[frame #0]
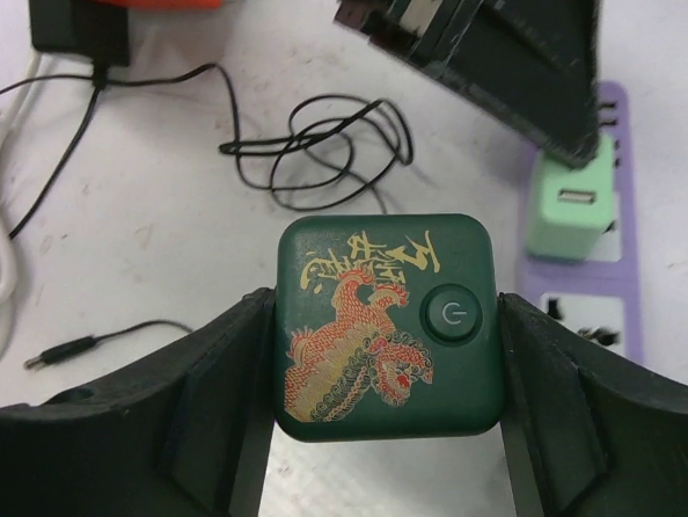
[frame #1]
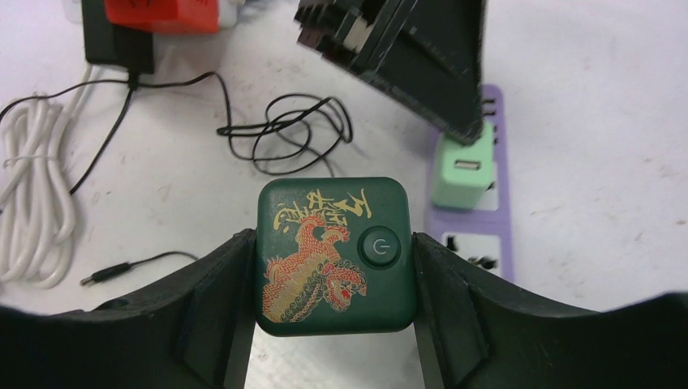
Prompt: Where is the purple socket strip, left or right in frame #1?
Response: right

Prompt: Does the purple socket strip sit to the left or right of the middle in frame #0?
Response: right

